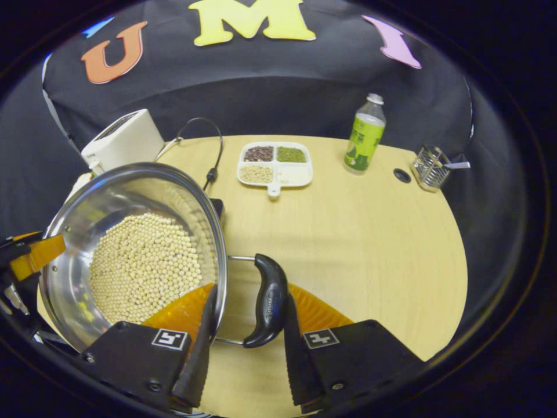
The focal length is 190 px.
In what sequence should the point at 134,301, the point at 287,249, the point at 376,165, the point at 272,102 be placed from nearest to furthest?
the point at 134,301
the point at 287,249
the point at 376,165
the point at 272,102

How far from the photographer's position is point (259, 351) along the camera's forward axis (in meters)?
0.18

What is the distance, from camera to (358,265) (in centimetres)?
27.6

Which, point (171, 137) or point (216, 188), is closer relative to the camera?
point (216, 188)

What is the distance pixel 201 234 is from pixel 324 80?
0.58 meters

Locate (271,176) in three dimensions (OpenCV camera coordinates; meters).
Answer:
(-0.012, -0.073, 0.369)

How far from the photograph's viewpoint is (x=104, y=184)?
0.523 ft

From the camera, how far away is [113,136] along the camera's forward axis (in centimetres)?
24.3

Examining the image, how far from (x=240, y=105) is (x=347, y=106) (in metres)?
0.34

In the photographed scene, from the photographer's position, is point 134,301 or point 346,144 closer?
point 134,301

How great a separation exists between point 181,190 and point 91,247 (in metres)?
0.19

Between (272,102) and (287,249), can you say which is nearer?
(287,249)

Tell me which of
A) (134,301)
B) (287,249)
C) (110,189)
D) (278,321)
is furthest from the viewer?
(287,249)

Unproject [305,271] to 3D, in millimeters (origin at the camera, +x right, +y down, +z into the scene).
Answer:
(44, 106, 268)

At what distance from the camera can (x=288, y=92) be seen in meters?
0.46

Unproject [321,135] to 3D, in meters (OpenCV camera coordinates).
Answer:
(0.158, -0.287, 0.596)

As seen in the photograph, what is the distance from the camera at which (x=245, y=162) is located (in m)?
0.39

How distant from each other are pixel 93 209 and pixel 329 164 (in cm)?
47.5

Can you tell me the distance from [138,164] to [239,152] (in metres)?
0.29

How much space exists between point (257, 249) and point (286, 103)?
19.43 inches

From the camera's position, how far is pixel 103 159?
247 millimetres

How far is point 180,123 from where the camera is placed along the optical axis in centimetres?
50.4

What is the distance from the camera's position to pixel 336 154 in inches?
17.85
